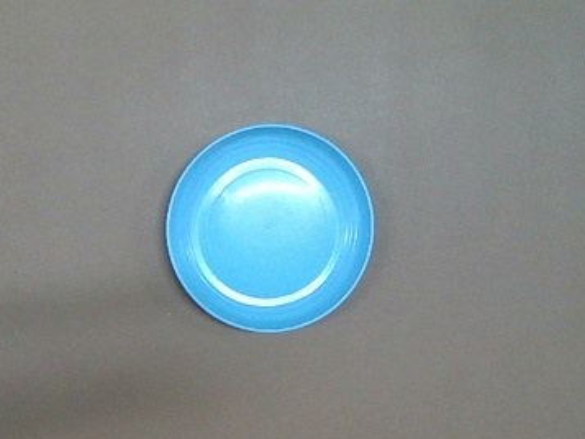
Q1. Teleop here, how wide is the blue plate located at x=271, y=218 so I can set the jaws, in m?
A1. I'd estimate 0.196m.

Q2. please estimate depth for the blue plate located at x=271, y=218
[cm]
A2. The camera is 61.9cm from the blue plate located at x=271, y=218.

